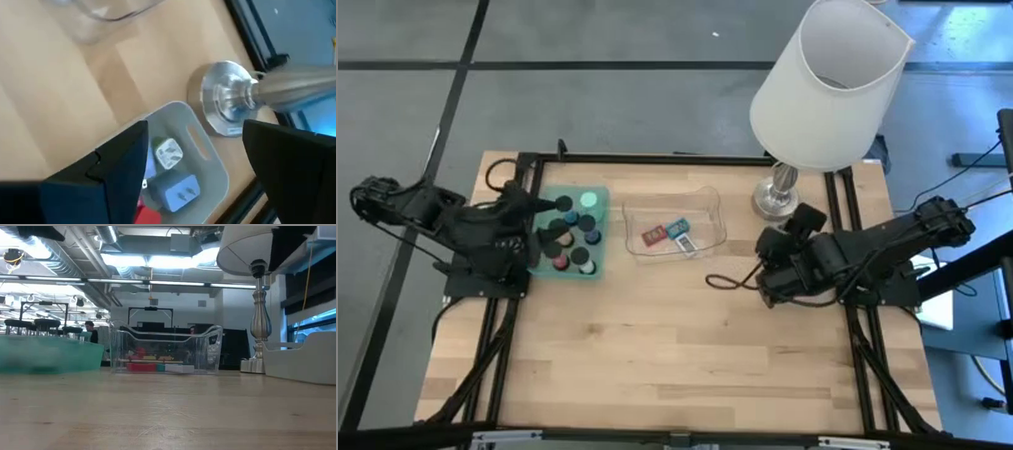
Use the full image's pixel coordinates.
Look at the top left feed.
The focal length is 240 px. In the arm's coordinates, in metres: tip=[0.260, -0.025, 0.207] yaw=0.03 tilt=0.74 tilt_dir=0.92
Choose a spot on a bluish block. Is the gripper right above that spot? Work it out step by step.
Bluish block: pixel (181, 191)
Where the gripper would land: (96, 133)
Error right in the image ≈ 0.092 m
Error up in the image ≈ -0.068 m
Image right, in the arm's axes = (cos(yaw), sin(yaw)) = (cos(0.03), sin(0.03)) = (1.000, 0.030)
Image up, in the arm's axes = (-sin(yaw), cos(yaw)) = (-0.030, 1.000)
Move = error right * image right + error up * image up = 0.092 * (1.000, 0.030) + (-0.068) * (-0.030, 1.000) = (0.094, -0.065) m
Goal = tip + move = (0.260, -0.025) + (0.094, -0.065) = (0.354, -0.090) m
Length of the move = sqrt(0.094^2 + (-0.065)^2) = 0.114 m
Lined up (within 0.02 m)? 0.114 >= 0.02, so no
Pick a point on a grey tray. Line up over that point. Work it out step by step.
Grey tray: pixel (211, 158)
Where the gripper would land: (96, 133)
Error right in the image ≈ 0.130 m
Error up in the image ≈ -0.030 m
Image right, in the arm's axes = (cos(yaw), sin(yaw)) = (cos(0.03), sin(0.03)) = (1.000, 0.030)
Image up, in the arm's axes = (-sin(yaw), cos(yaw)) = (-0.030, 1.000)
Move = error right * image right + error up * image up = 0.130 * (1.000, 0.030) + (-0.030) * (-0.030, 1.000) = (0.131, -0.026) m
Goal = tip + move = (0.260, -0.025) + (0.131, -0.026) = (0.391, -0.051) m
Length of the move = sqrt(0.131^2 + (-0.026)^2) = 0.134 m
Lined up before the move (within 0.02 m)? 0.134 >= 0.02, so no
